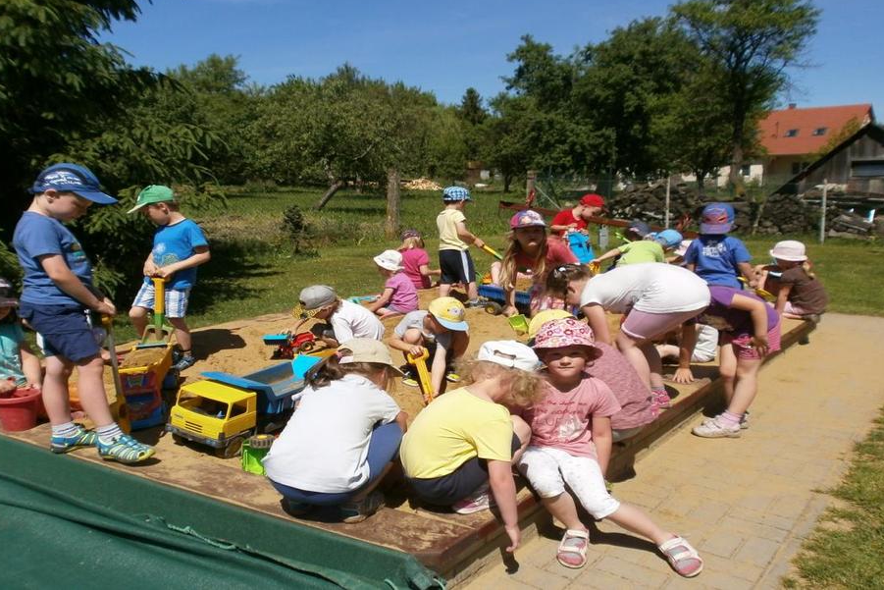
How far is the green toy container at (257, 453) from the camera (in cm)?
398.2
